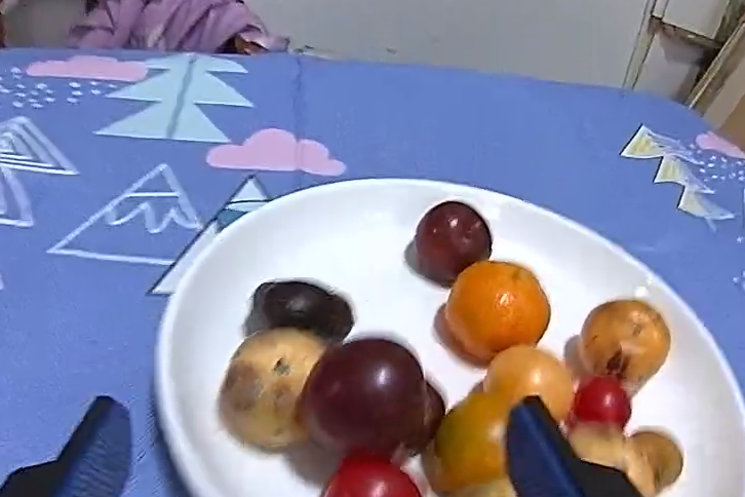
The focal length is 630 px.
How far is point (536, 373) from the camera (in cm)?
23.1
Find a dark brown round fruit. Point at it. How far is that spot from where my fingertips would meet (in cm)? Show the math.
Where the fingertips would meet: pixel (315, 412), depth ~ 13.1 cm
Dark brown round fruit: pixel (455, 235), depth ~ 30.3 cm
Forward = object depth - fingertip depth = 30.3 - 13.1 = 17.2 cm
Right of the fingertips ~ 6.8 cm
Down from the fingertips ~ -4.1 cm
Distance = sqrt(forward**2 + right**2 + down**2) = sqrt(17.2**2 + 6.8**2 + (-4.1)**2) = 18.9 cm
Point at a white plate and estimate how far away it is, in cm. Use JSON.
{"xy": [346, 235], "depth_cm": 32.3}
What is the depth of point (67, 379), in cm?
24.6
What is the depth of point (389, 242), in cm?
33.1
